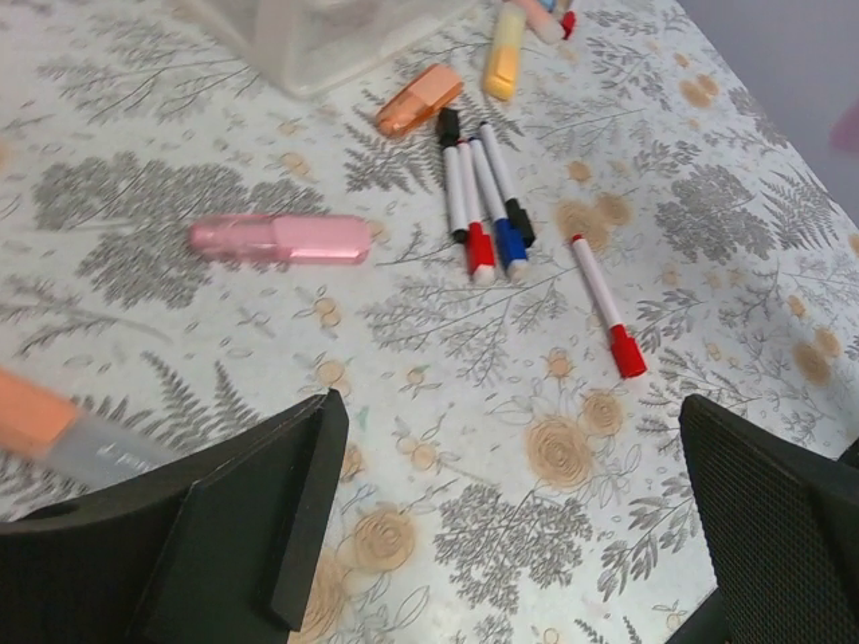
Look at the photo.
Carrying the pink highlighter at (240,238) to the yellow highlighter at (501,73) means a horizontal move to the right in the frame.
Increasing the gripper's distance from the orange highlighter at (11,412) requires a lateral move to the right.
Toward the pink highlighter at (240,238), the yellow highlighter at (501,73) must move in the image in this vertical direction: down.
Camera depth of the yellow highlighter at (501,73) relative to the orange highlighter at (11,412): farther.
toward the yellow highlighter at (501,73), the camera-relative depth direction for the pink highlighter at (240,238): farther
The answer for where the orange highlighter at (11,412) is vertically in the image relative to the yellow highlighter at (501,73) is down.
